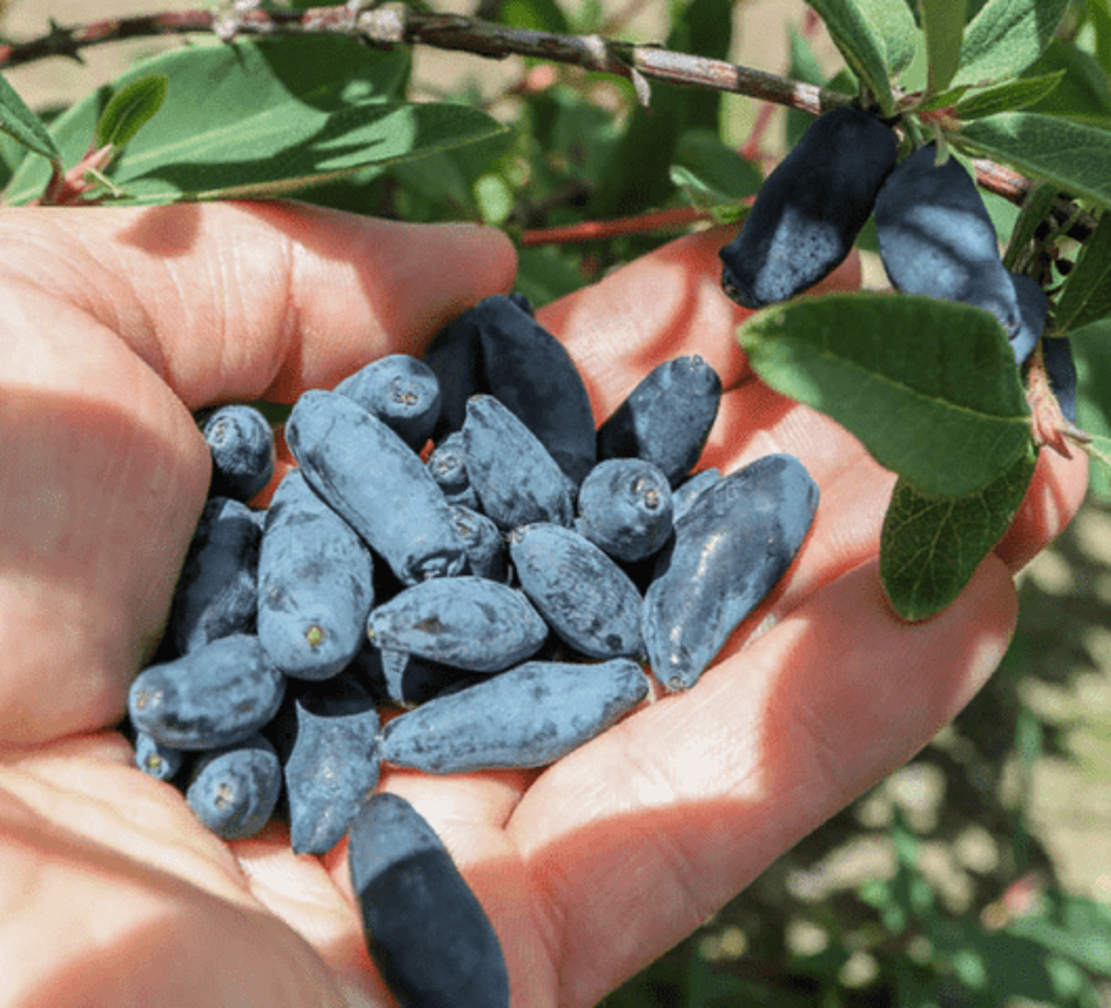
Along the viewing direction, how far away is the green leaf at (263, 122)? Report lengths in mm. 206
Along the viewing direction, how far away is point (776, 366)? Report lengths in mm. 134
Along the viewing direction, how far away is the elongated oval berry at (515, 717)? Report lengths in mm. 189
